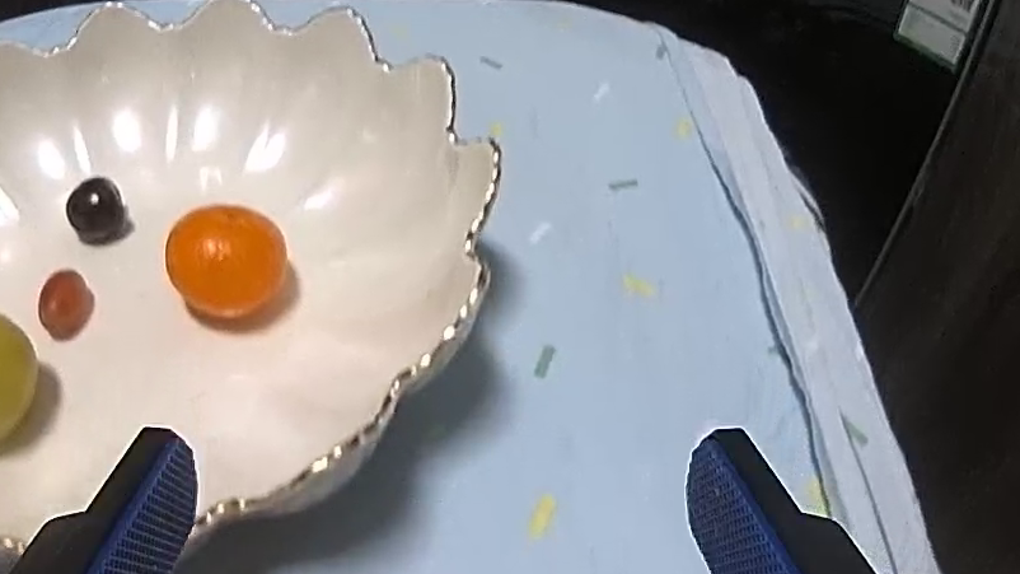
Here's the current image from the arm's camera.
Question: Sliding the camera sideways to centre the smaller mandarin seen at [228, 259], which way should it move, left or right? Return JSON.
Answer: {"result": "left"}

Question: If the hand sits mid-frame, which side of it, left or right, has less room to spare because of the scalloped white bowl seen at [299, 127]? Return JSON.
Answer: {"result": "left"}

